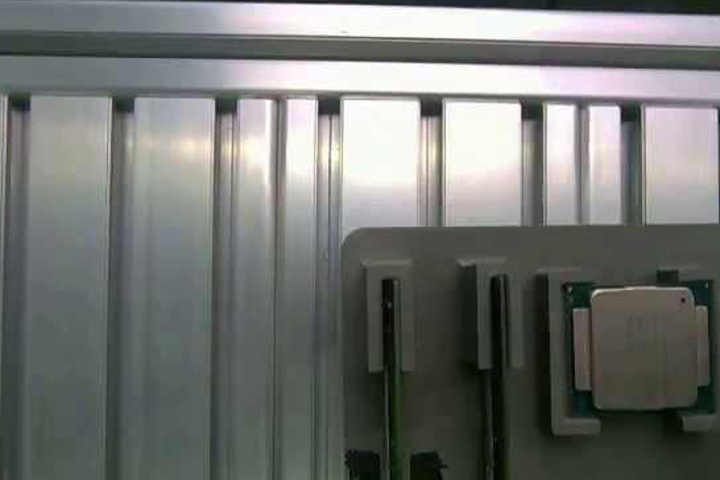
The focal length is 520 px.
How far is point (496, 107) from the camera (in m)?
0.20
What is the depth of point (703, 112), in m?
0.21
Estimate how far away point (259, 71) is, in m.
0.20
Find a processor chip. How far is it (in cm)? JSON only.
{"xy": [641, 348], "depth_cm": 18.0}
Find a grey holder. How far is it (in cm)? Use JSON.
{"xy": [450, 249], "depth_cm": 19.5}
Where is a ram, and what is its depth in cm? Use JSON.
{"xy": [389, 348], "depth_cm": 17.1}
